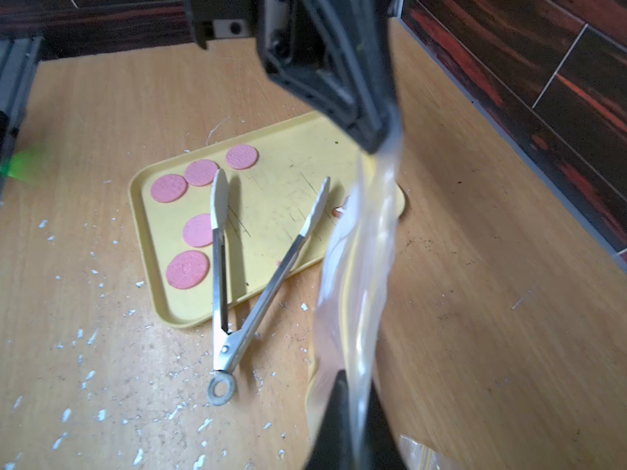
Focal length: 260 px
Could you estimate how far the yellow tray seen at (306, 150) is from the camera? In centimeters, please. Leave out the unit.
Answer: 39.4
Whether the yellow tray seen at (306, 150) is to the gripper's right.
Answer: Nope
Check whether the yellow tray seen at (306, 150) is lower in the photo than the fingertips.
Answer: Nope
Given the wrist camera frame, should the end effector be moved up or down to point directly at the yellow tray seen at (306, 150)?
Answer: up
